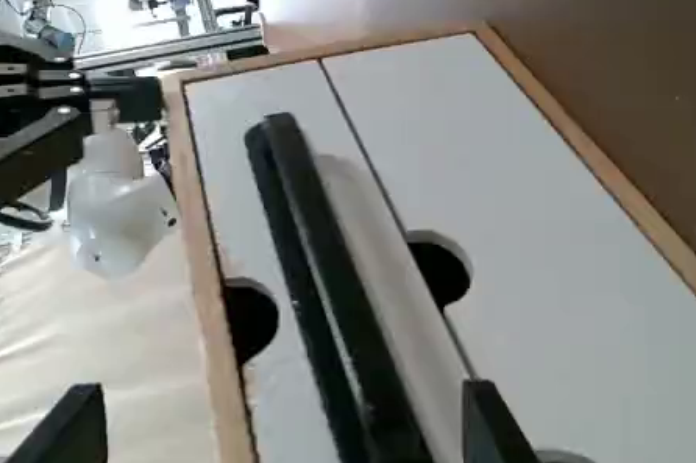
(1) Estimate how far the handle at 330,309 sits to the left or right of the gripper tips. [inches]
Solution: 0.4 in to the right, roughly.
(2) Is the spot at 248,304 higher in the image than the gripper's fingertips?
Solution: Yes.
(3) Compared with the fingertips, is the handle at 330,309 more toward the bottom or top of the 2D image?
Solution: The handle at 330,309 is nearer the top of the 2D image than the fingertips.
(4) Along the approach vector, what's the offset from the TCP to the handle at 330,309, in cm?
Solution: Around 6.4 cm to go.
